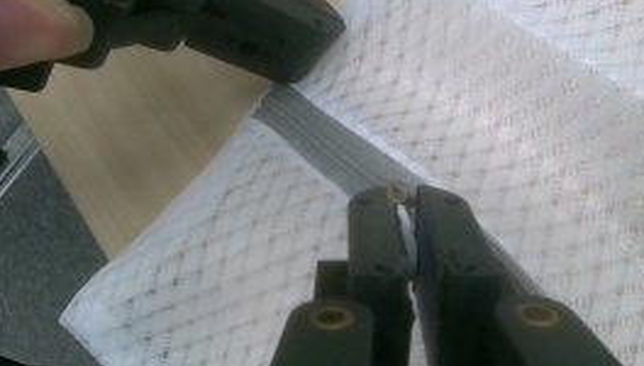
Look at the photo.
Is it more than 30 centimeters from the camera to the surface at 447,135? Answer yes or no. no
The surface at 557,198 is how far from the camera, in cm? Close to 12.8 centimeters.
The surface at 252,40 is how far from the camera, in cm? Approximately 14.2 centimeters.
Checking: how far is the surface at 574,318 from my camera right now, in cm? Roughly 6.8 centimeters.
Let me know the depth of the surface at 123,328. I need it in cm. The surface at 123,328 sits about 15.7 centimeters away.
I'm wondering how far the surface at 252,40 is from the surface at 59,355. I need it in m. ~1.066 meters
